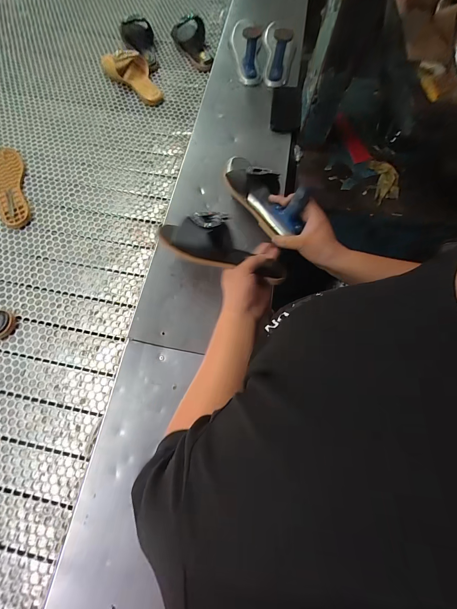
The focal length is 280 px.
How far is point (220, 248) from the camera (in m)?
0.41
